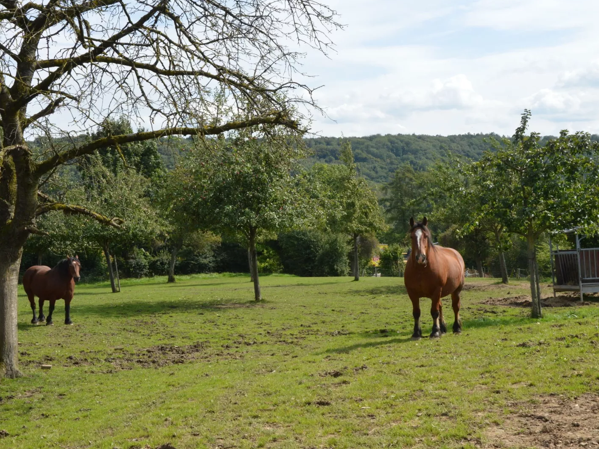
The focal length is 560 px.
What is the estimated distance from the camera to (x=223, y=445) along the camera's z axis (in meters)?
5.96

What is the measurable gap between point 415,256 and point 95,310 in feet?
49.2

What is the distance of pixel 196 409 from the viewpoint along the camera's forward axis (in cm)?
736

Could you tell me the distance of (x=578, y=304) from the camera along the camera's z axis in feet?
59.8

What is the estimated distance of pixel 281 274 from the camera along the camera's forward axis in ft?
178

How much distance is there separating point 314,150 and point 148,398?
5.61 metres

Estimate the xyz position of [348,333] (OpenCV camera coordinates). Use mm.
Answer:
(1229, 2722, 13993)

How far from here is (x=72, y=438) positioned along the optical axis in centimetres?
676

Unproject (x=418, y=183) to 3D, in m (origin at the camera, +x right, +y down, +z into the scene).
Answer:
(15.72, -5.46, 74.66)

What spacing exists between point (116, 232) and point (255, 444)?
85.5 ft

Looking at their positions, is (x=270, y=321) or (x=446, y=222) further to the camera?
(x=446, y=222)

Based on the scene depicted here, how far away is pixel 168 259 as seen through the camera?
50680mm

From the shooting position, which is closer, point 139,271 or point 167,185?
point 167,185

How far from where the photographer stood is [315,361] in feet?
33.1

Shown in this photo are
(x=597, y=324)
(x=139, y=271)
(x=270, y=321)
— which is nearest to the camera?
(x=597, y=324)

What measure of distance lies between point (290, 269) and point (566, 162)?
144ft

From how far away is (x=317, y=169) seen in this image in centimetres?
3816

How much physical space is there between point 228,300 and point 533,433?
20.4m

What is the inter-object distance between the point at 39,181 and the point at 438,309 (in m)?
8.29

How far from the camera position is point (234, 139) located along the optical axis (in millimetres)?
9399

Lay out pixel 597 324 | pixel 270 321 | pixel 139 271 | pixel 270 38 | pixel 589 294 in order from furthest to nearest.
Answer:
pixel 139 271
pixel 589 294
pixel 270 321
pixel 597 324
pixel 270 38

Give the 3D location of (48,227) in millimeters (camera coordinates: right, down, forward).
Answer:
(-12907, 174, 28891)

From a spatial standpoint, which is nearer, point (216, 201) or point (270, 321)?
point (270, 321)
